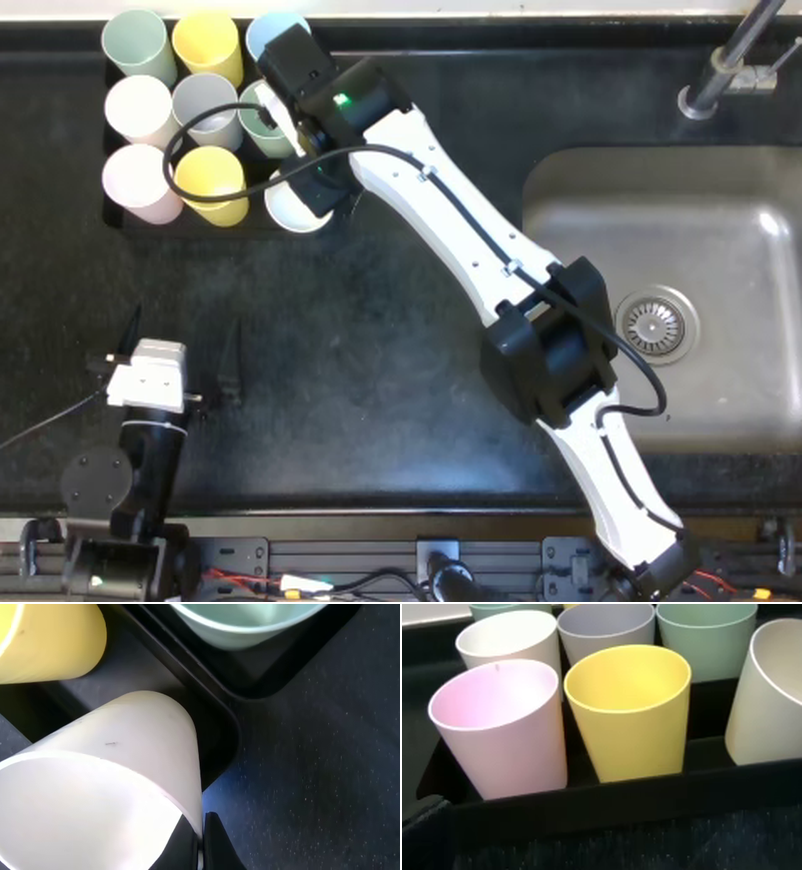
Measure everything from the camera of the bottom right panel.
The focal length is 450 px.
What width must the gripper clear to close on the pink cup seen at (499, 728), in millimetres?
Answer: It measures about 64 millimetres.
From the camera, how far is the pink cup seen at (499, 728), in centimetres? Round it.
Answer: Somewhere near 23 centimetres.
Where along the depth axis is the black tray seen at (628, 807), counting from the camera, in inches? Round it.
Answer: Roughly 10 inches from the viewpoint.
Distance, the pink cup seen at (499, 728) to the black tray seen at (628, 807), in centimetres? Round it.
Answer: Looks like 9 centimetres.
